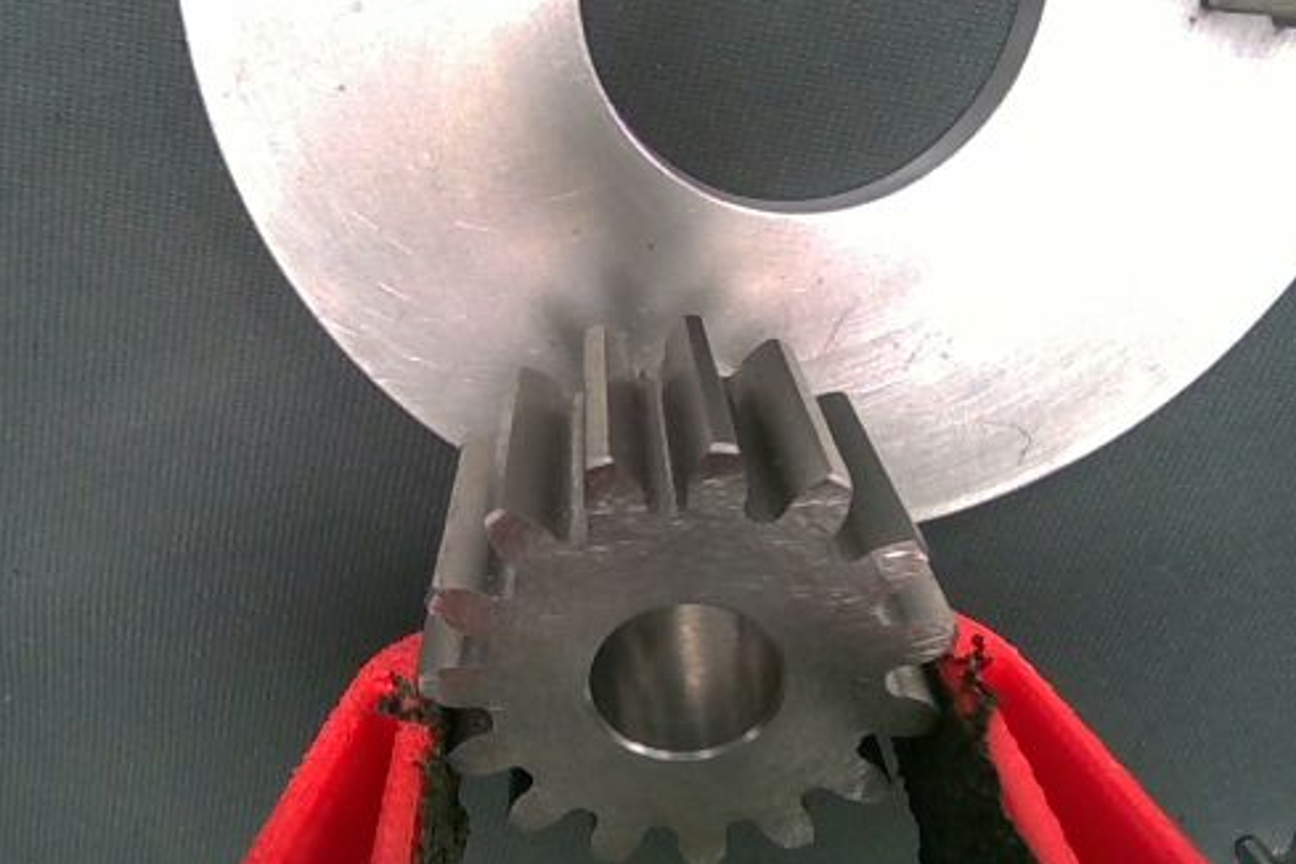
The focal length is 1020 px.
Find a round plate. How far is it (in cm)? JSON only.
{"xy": [414, 144], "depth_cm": 11.3}
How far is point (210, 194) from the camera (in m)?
0.123
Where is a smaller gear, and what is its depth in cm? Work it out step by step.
Position in the image: (682, 634)
Endpoints: (444, 545), (941, 652)
Span in the image = sqrt((941 - 444)^2 + (652 - 545)^2) = 508 px
Physical span ≈ 4.0 cm
Depth = focal length * physical span / span in the image = 1020 * 4.0 / 508 = 8.0 cm
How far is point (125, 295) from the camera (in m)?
0.128
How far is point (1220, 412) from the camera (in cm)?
13.3
